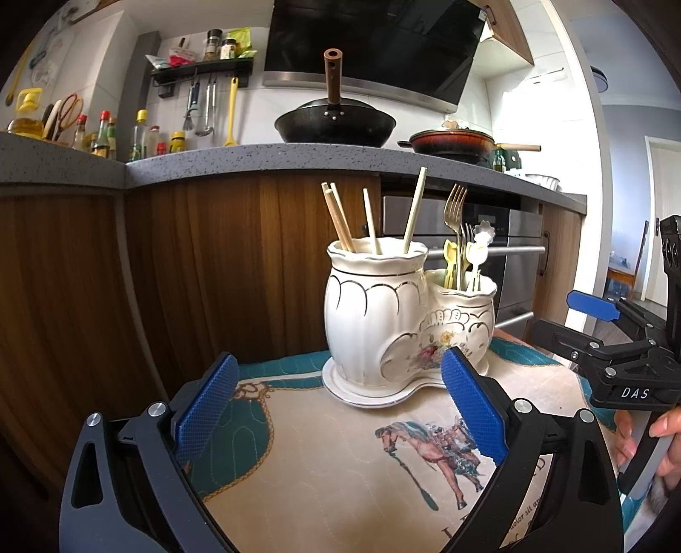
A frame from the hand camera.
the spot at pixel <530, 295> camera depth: 0.694 metres.
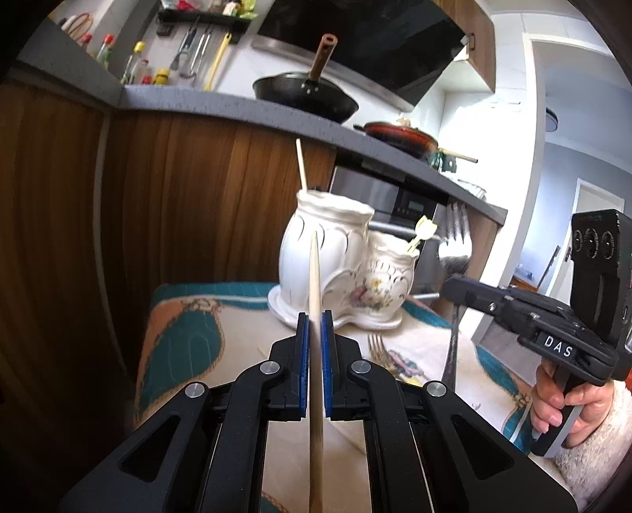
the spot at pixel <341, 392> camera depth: 0.069 metres.
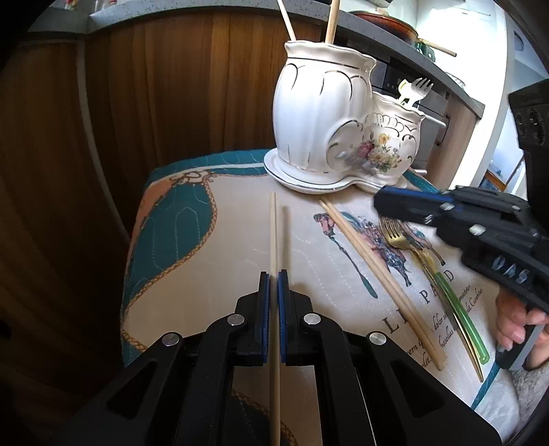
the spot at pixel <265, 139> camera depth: 0.431 metres.
